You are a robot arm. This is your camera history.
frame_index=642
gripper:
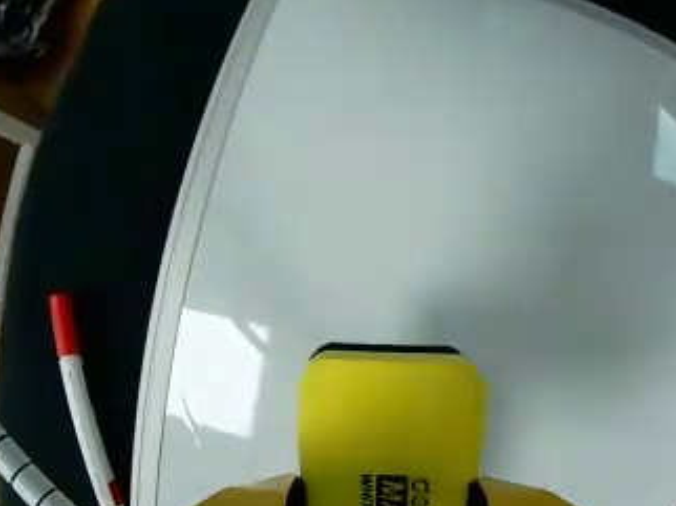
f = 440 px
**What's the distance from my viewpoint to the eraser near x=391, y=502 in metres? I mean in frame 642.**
0.097 m

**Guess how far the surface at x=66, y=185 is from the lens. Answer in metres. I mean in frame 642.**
0.247 m

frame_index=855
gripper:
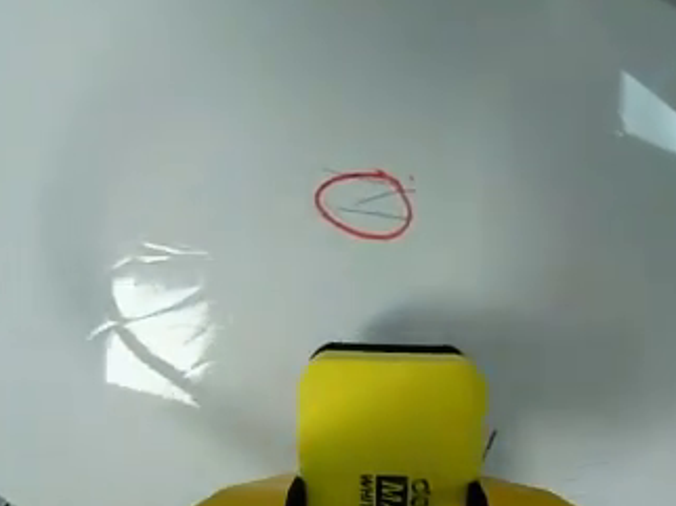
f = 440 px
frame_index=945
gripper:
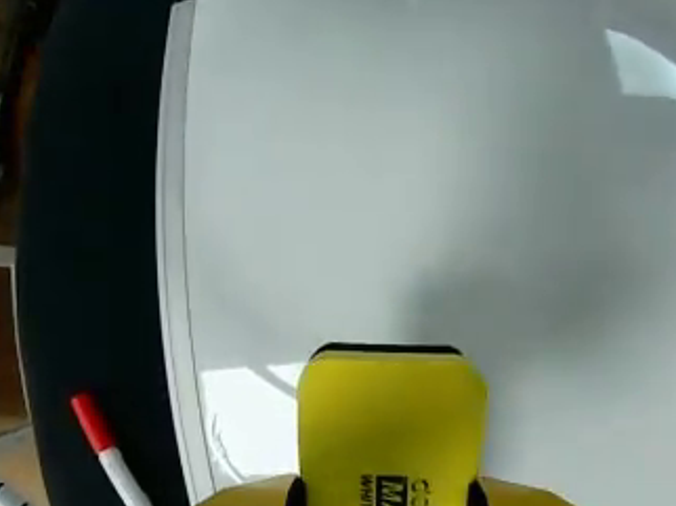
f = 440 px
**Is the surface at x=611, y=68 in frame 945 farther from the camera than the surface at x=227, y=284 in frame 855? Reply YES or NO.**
YES

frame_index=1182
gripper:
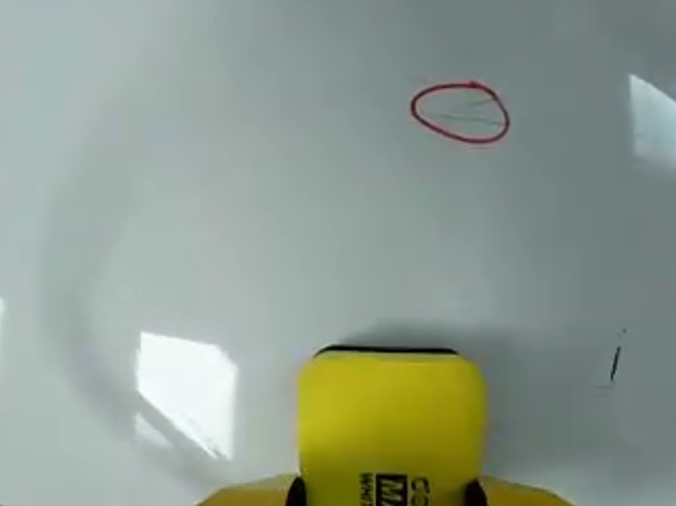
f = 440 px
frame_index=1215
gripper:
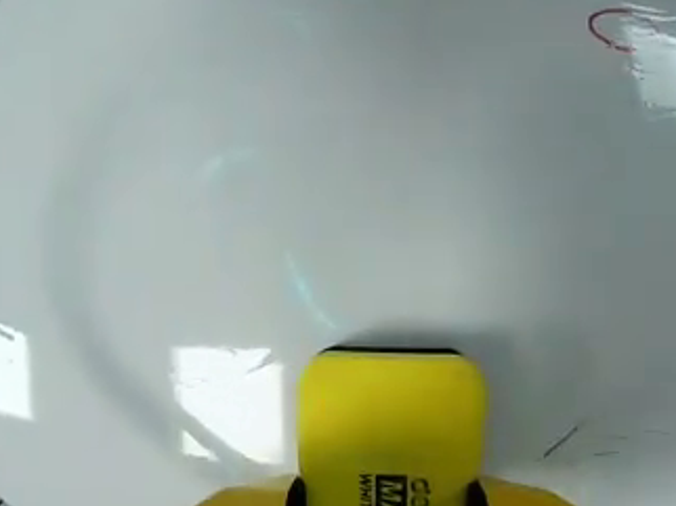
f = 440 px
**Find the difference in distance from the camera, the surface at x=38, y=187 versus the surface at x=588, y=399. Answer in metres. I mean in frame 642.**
0.046 m

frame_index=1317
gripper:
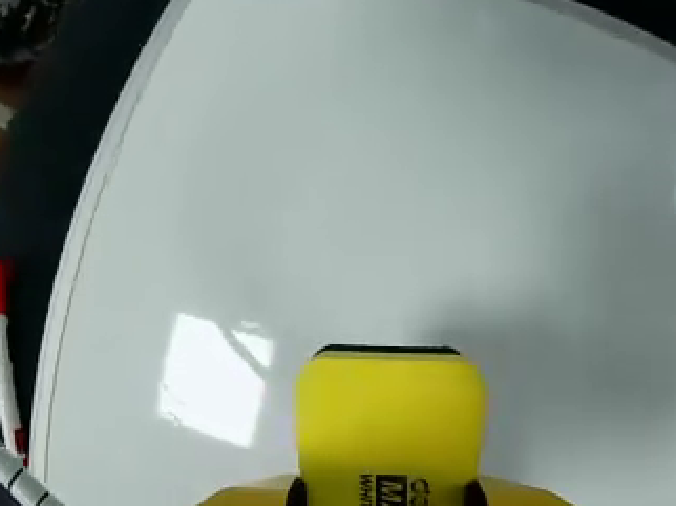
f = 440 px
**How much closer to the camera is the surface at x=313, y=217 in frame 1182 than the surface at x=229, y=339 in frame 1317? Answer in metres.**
0.067 m

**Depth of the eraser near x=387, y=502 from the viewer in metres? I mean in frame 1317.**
0.093 m

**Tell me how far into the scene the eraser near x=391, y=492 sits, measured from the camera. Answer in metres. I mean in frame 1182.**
0.096 m

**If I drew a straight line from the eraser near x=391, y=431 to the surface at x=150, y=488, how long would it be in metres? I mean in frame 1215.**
0.110 m

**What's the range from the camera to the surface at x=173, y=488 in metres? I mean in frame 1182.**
0.142 m

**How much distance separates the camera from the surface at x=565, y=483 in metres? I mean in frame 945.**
0.189 m

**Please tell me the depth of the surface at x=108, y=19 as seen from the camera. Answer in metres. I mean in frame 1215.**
0.177 m

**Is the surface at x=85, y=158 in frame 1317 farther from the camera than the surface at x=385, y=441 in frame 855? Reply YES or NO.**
YES

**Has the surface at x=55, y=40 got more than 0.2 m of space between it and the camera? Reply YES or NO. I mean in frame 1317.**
YES

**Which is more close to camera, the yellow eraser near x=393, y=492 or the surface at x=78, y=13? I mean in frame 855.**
the yellow eraser near x=393, y=492

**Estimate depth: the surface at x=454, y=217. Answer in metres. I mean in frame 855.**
0.160 m

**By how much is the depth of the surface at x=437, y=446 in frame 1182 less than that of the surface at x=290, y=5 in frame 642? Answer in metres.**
0.144 m

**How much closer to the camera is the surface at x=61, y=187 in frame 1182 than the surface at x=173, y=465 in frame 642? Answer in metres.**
0.051 m

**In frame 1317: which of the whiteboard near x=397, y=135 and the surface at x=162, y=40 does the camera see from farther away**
the surface at x=162, y=40

